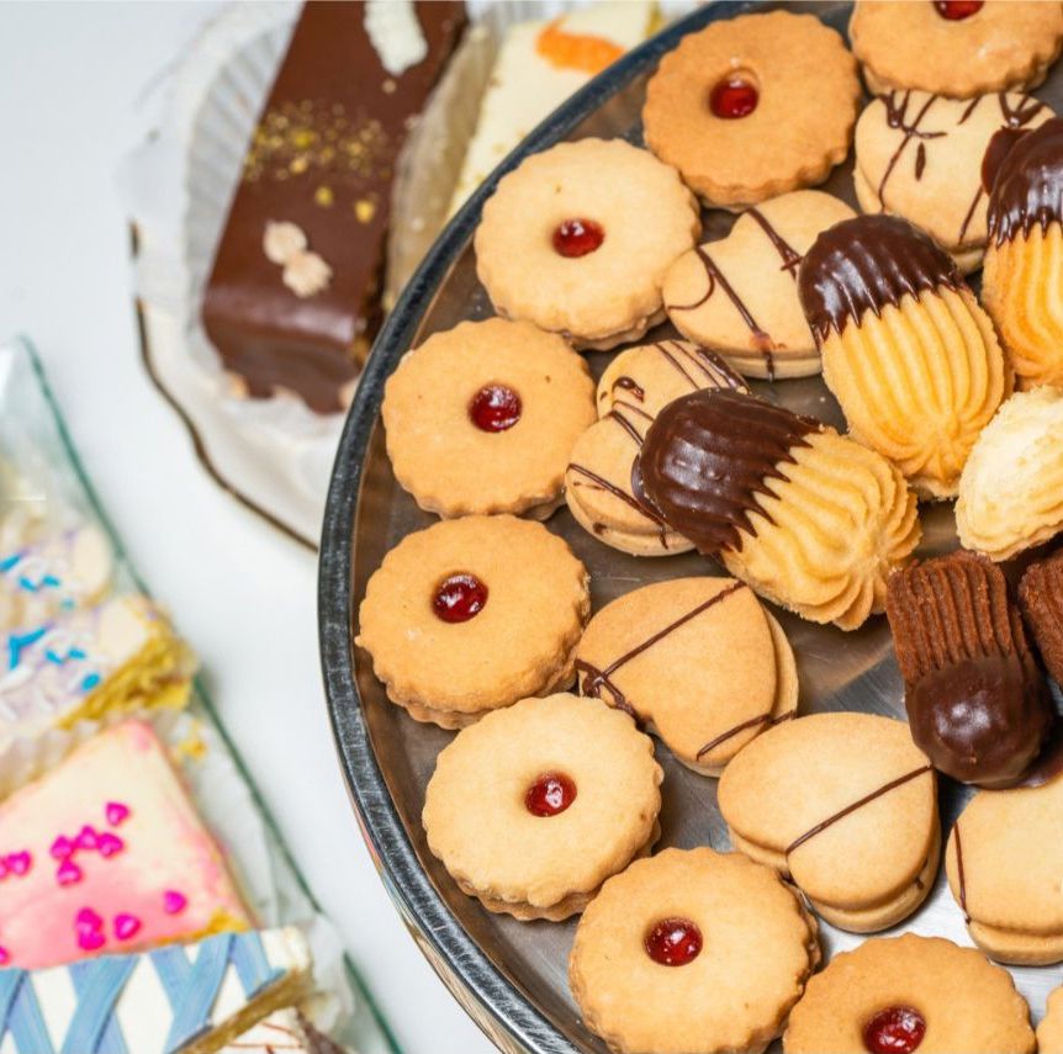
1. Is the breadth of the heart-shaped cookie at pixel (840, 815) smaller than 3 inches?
yep
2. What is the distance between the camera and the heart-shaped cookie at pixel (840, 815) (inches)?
about 20.5 inches
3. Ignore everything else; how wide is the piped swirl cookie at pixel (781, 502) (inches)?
about 1.4 inches
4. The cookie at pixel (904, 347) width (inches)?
about 1.4 inches
